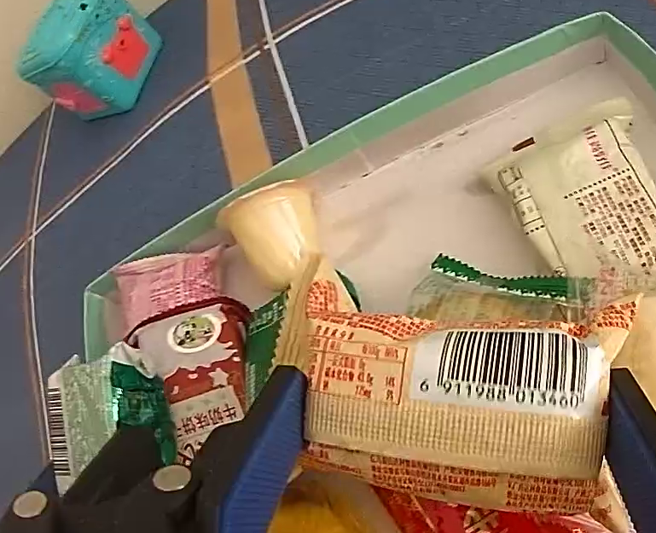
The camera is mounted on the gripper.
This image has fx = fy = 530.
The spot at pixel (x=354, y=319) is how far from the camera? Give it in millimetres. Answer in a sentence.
The scene depth at the spot at pixel (x=354, y=319) is 121 mm.
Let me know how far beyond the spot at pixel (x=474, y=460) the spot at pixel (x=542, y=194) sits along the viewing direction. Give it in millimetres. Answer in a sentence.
Behind the spot at pixel (x=474, y=460), at a greater camera distance, sits the spot at pixel (x=542, y=194), by 69 mm.
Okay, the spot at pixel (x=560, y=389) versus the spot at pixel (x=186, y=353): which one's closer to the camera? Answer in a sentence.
Of the spot at pixel (x=560, y=389) and the spot at pixel (x=186, y=353), the one in front from the camera's view is the spot at pixel (x=560, y=389).
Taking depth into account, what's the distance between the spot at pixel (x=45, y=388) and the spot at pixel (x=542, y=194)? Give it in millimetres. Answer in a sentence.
Measured in 3D, the distance from the spot at pixel (x=45, y=388) to the spot at pixel (x=542, y=194) is 316 mm.
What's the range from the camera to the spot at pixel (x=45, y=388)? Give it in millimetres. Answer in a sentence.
The estimated depth of the spot at pixel (x=45, y=388) from the camera is 306 mm.
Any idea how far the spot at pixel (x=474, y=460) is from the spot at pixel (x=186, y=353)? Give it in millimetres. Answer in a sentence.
The real-world distance between the spot at pixel (x=474, y=460) and the spot at pixel (x=186, y=353) is approximately 119 mm.
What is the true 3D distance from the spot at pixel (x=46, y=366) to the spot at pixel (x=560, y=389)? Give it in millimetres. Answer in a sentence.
The distance of the spot at pixel (x=46, y=366) from the spot at pixel (x=560, y=389) is about 321 mm.
